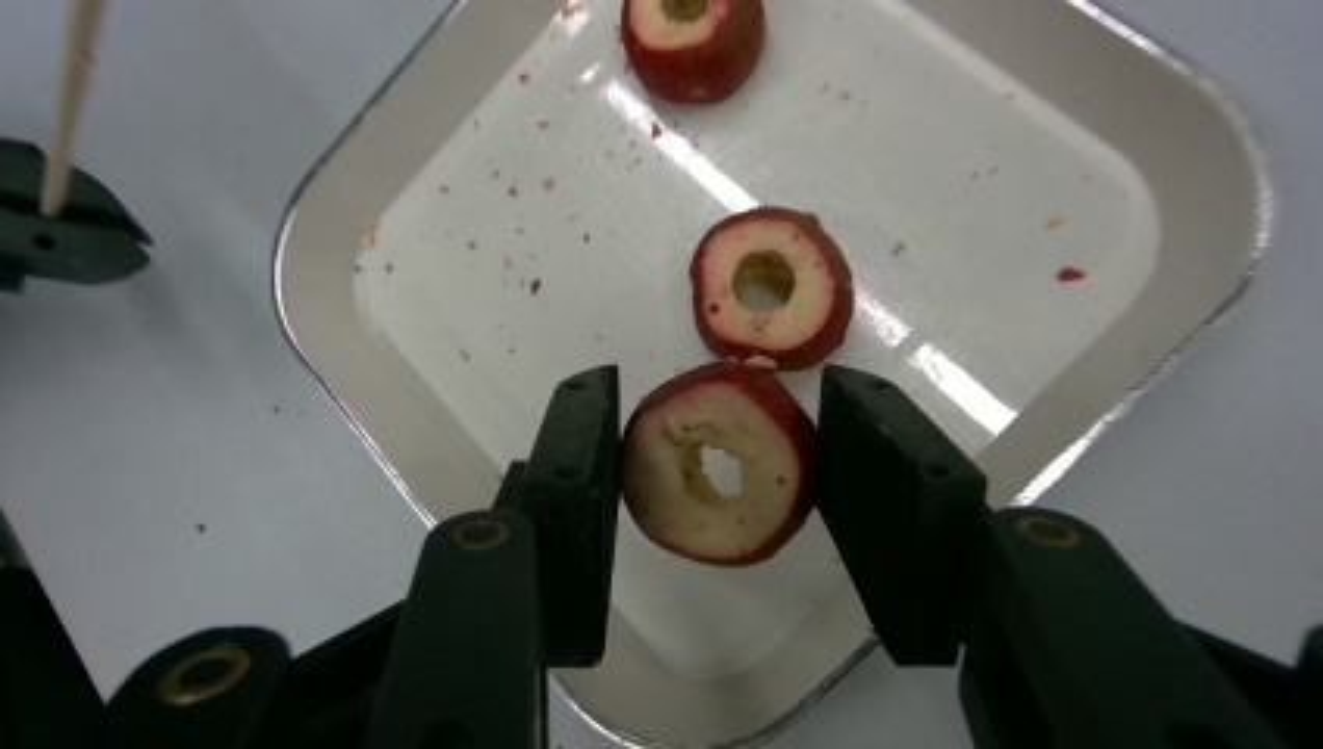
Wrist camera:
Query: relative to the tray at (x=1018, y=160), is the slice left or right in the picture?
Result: Left
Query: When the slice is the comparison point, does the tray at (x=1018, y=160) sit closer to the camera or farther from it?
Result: Farther
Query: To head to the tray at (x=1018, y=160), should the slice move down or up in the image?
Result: Up
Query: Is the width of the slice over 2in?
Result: Nope
